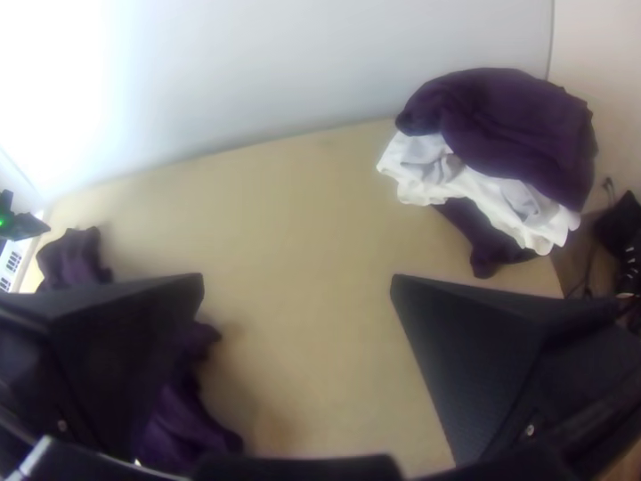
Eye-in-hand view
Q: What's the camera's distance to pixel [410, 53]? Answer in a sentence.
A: From the look of it, pixel [410, 53] is 53 centimeters from the camera.
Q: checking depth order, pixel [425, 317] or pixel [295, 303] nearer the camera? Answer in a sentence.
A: Comparing how far pixel [425, 317] and pixel [295, 303] are from the camera, the nearer is pixel [425, 317].
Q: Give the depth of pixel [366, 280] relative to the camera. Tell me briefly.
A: Pixel [366, 280] has a depth from the camera of 40 centimeters.
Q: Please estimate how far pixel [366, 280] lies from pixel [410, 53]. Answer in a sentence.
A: Pixel [410, 53] lies at a distance from pixel [366, 280] of about 47 centimeters.
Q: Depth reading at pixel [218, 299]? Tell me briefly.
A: Pixel [218, 299] has a depth from the camera of 43 centimeters.
